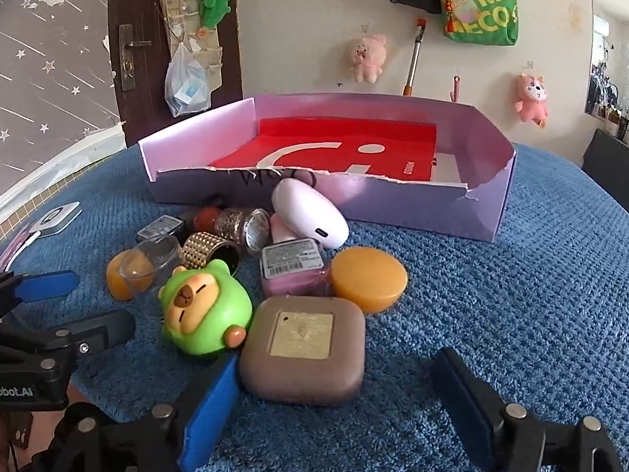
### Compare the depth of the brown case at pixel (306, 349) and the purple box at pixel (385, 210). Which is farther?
the purple box

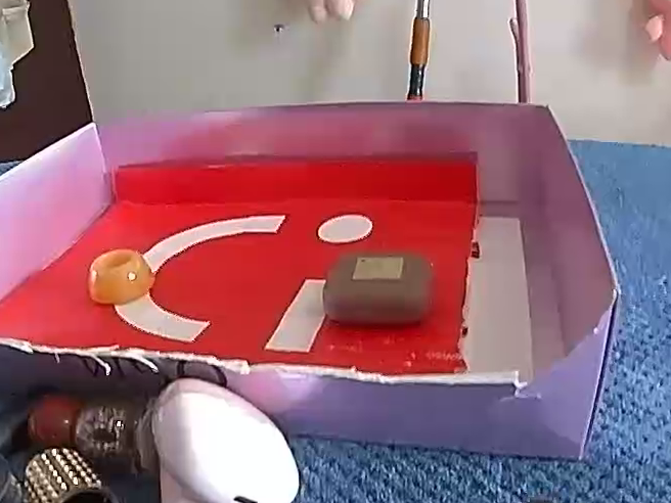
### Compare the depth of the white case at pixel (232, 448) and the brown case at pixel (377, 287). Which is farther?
the brown case

